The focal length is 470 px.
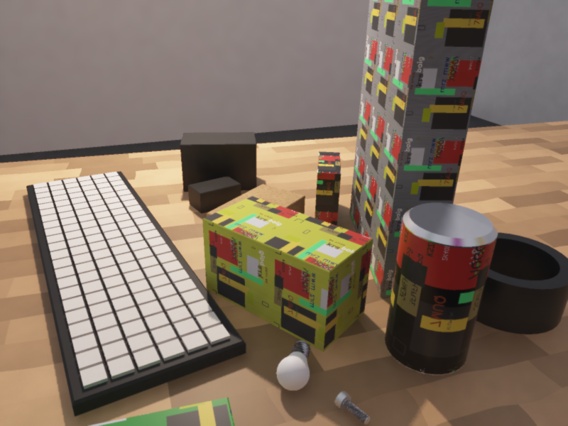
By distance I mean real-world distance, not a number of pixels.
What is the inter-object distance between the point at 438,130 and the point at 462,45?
0.067m

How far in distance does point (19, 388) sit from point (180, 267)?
170 mm

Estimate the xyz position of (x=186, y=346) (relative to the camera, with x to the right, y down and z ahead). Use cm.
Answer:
(-7.6, 10.4, 36.4)

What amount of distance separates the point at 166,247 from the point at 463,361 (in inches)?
12.15

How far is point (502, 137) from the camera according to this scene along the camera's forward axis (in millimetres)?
977

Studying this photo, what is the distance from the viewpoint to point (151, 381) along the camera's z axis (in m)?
0.342

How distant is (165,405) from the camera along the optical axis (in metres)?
0.333

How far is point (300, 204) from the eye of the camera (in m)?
0.580

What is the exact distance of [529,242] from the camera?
46.5cm

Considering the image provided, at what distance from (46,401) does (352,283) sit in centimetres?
24.6

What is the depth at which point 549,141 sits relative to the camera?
0.957 metres

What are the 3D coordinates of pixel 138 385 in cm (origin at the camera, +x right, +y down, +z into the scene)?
(-10.5, 12.4, 33.7)

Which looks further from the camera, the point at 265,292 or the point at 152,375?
the point at 265,292

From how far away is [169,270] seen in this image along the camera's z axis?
46.1cm

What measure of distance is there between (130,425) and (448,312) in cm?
22.2

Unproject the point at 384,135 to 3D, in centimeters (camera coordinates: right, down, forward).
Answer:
(9.6, -7.4, 44.5)

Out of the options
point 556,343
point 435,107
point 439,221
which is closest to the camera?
point 439,221

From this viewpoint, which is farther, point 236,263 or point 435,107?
point 236,263

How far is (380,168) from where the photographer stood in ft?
1.500

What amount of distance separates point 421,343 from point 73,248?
0.361m

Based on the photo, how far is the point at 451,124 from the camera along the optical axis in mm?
384

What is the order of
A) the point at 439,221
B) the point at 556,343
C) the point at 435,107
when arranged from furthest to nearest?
the point at 556,343 → the point at 435,107 → the point at 439,221

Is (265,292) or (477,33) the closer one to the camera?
(477,33)
